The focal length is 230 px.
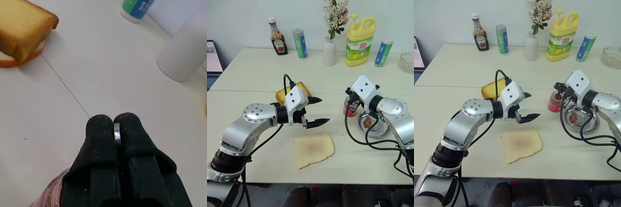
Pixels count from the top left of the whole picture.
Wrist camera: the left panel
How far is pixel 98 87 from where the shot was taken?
33.3 centimetres

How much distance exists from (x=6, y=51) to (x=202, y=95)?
39.0 centimetres

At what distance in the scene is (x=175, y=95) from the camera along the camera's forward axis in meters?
0.428

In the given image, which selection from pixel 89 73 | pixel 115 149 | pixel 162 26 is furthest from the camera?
pixel 162 26

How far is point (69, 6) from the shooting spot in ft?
1.436

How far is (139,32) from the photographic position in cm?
52.3

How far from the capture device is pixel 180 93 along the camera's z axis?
0.444 m

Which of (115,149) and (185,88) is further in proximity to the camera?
(185,88)

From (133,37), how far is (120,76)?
0.491 ft

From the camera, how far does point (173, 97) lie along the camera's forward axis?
1.386 feet

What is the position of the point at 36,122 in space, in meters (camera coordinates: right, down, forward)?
(-0.073, 0.021, 0.244)

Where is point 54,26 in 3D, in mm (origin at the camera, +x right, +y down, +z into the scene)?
(-72, -113, 333)

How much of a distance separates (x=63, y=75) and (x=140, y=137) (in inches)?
9.77

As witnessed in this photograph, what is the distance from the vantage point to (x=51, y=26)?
0.319 meters

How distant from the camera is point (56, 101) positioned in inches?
10.91

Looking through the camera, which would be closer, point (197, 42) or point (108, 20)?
point (197, 42)

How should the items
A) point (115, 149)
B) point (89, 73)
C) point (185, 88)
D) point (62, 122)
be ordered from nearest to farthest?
point (115, 149), point (62, 122), point (89, 73), point (185, 88)

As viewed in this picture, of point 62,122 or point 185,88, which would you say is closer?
point 62,122

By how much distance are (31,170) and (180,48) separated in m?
0.343

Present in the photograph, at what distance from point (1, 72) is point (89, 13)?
26.3 centimetres

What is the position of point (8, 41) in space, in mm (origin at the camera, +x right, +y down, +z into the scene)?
(-109, -71, 255)

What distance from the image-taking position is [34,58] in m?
0.302

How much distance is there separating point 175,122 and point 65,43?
0.216m
